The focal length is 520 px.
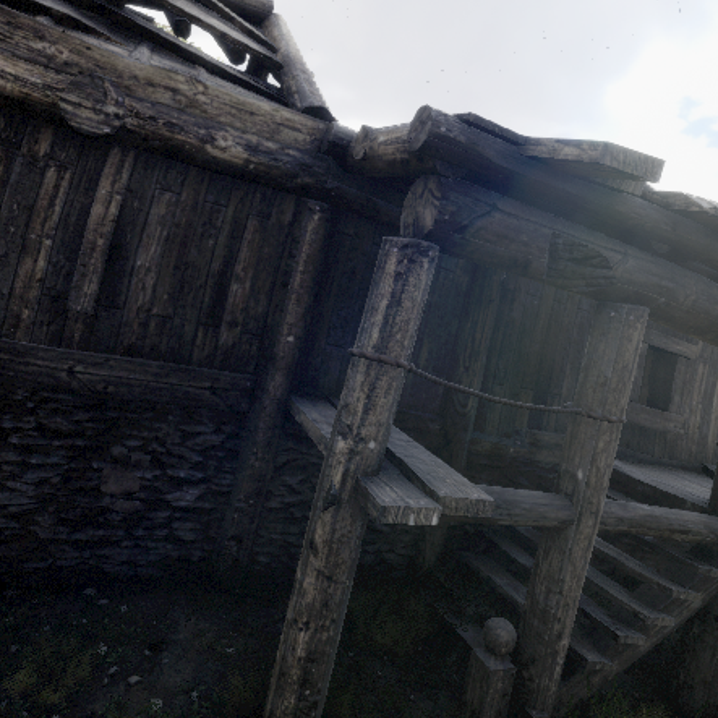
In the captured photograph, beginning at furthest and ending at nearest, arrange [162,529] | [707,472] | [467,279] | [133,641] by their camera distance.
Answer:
1. [707,472]
2. [467,279]
3. [162,529]
4. [133,641]

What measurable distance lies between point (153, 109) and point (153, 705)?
527 cm

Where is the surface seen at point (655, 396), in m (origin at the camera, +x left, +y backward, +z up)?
(-4.79, -8.66, -0.60)

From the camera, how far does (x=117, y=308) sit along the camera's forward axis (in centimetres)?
503

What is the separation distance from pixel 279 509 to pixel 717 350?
7612 mm

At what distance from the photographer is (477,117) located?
353 centimetres

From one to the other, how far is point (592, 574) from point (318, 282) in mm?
4426

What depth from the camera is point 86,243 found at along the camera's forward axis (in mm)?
4791

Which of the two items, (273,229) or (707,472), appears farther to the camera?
(707,472)

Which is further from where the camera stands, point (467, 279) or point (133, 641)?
point (467, 279)

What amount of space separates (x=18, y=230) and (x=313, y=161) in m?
2.95

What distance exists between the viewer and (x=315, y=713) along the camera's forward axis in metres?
3.84

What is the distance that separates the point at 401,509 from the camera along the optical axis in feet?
11.3

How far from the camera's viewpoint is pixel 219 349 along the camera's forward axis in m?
5.52

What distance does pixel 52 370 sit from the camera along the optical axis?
4767 millimetres

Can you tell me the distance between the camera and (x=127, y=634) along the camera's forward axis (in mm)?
4730

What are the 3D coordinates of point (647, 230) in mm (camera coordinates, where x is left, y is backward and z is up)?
(-2411, -4469, 1079)

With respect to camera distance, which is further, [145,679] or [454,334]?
[454,334]

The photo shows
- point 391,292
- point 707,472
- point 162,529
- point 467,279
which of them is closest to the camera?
point 391,292

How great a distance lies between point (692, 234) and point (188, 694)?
19.1 feet

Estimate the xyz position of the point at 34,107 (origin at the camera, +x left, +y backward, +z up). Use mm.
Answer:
(2921, -4519, 2262)

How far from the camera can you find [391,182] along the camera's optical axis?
6.00 meters

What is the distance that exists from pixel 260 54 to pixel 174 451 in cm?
520
